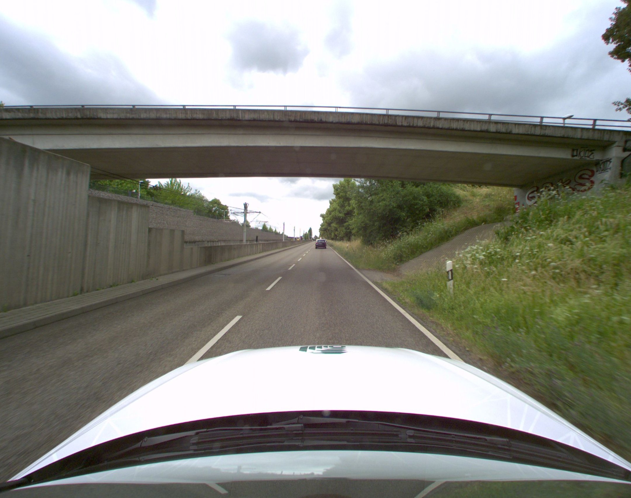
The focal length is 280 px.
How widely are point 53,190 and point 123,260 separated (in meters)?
2.93

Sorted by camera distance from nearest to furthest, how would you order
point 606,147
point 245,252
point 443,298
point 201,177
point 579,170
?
point 443,298
point 606,147
point 579,170
point 201,177
point 245,252

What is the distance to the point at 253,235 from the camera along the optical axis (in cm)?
6564

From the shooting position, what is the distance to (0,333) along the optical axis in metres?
4.63

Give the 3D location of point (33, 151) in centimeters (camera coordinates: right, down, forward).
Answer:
(-588, -202, 593)

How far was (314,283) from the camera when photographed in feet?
32.3

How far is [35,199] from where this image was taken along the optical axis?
6060 mm

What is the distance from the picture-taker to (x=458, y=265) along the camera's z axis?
708 cm

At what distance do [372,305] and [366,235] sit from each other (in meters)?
17.0

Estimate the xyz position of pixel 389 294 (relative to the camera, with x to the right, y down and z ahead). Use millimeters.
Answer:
(2027, 1217, 7796)

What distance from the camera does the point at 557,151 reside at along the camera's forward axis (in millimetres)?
10466

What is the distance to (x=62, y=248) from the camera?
675 centimetres

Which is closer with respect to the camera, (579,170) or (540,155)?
(540,155)

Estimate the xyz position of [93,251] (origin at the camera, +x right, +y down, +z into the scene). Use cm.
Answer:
(-588, 5, 764)

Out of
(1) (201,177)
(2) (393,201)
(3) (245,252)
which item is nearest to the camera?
(1) (201,177)

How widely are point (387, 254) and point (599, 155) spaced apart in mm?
9669

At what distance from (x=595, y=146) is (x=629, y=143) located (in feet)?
2.89

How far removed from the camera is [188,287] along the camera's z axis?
9399mm

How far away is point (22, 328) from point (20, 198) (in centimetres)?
265

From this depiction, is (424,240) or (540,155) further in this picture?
(424,240)

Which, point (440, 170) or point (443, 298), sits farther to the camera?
point (440, 170)

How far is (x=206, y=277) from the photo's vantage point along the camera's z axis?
11.9 metres

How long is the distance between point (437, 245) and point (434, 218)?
6.37 meters
